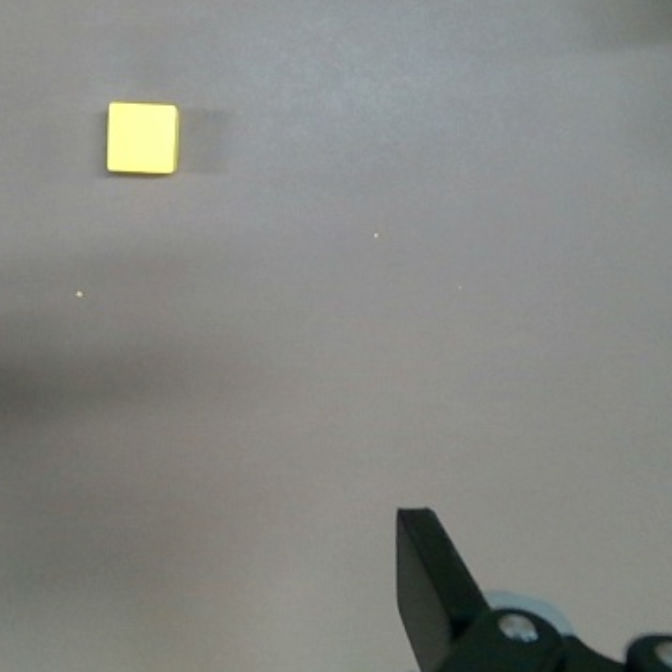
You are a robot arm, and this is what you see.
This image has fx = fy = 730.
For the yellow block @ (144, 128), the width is 5.1 cm.
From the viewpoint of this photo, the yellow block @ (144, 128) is 52.7 cm away.
